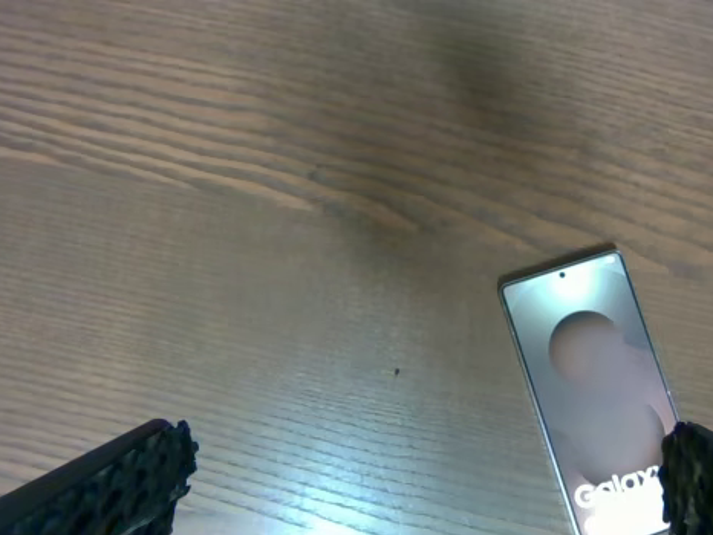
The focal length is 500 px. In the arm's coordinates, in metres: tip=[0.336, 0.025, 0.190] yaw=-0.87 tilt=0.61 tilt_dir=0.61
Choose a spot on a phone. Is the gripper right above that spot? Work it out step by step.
Phone: pixel (599, 389)
Where the gripper would land: (404, 383)
Error right in the image ~ 0.113 m
Error up in the image ~ -0.002 m
Image right, in the arm's axes = (cos(yaw), sin(yaw)) = (cos(-0.87), sin(-0.87)) = (0.645, -0.764)
Image up, in the arm's axes = (-sin(yaw), cos(yaw)) = (0.764, 0.645)
Move = error right * image right + error up * image up = 0.113 * (0.645, -0.764) + (-0.002) * (0.764, 0.645) = (0.071, -0.088) m
Goal = tip + move = (0.336, 0.025) + (0.071, -0.088) = (0.407, -0.063) m
Distance to move = sqrt(0.071**2 + (-0.088)**2) = 0.113 m
Lined up (within 0.02 m)? 0.113 >= 0.02, so no
